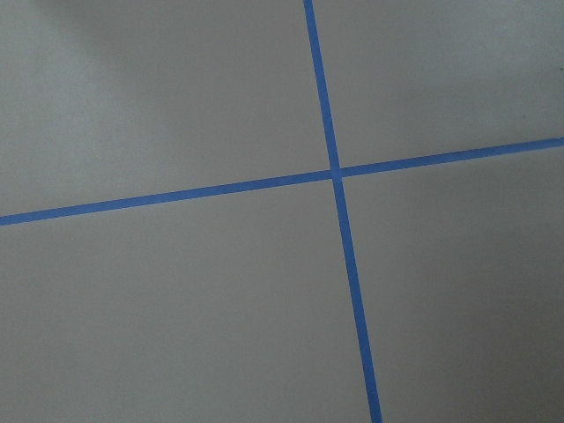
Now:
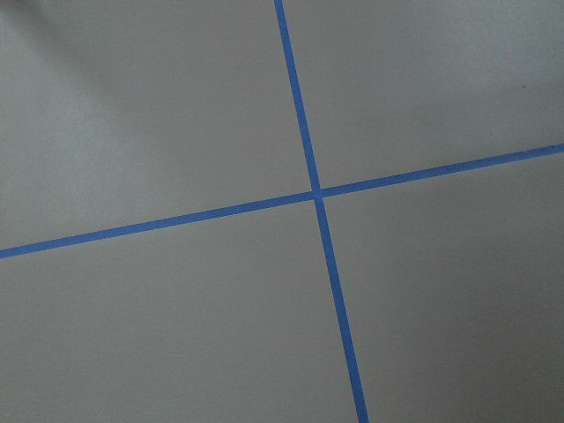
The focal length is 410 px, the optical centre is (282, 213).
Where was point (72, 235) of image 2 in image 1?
[69, 206]
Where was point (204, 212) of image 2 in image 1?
[214, 187]
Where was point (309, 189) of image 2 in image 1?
[327, 167]
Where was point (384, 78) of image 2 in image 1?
[413, 52]
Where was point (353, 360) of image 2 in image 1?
[367, 351]
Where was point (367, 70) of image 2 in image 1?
[395, 43]
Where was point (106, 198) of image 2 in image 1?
[107, 167]
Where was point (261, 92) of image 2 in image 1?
[279, 60]
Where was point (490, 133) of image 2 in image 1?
[522, 117]
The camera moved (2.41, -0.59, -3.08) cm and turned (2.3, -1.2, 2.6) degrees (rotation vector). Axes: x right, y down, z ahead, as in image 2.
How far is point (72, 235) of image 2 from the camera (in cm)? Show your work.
Match in image 1: (69, 206)
Lens distortion: small
With the camera's turn undone = (69, 206) rotated by (-2.3, 1.2, -2.6) degrees = (80, 232)
Disparity in x = 80 - 72 = 8 px, too small to triangulate
Depth ≈ 46.9 cm
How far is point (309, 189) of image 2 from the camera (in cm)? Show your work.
Match in image 1: (327, 167)
Lens distortion: small
With the camera's turn undone = (327, 167) rotated by (-2.3, 1.2, -2.6) degrees = (334, 181)
Disparity in x = 334 - 309 = 25 px
Pixels from centre = 334 - 282 = 52 px
Depth = (focal length · move right - pixels from centre · move ahead) / disparity = (410 · 2.41 - 52 · (-3.08)) / 25 = (988.1 - (-160.16)) / 25 = 1148.26 / 25 = 45.9 cm
